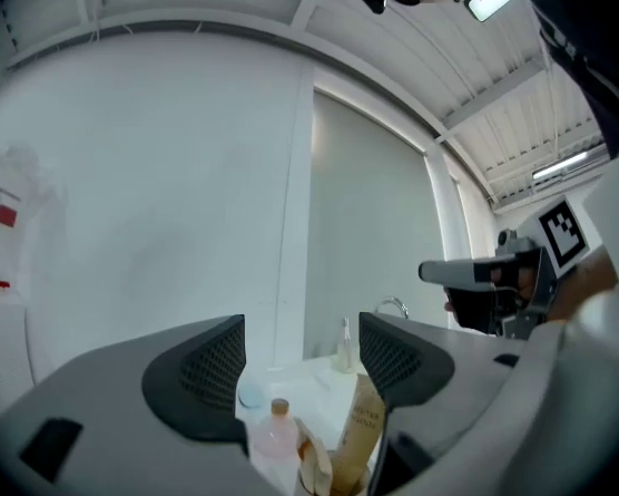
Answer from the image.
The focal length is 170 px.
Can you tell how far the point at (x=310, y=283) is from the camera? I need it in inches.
29.6 inches

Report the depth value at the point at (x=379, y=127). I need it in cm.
135.8 centimeters

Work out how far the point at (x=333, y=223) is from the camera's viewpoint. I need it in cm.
87.9 centimeters

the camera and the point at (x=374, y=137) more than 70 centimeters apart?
yes

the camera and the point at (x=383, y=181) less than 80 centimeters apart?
no

